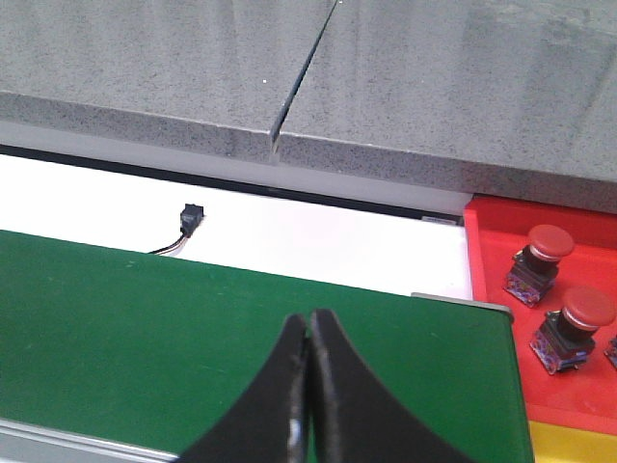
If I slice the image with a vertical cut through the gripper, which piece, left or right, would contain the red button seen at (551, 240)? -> right
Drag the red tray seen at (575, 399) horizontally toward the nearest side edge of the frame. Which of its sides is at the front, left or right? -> right
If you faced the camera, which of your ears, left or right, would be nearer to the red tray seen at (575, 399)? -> left
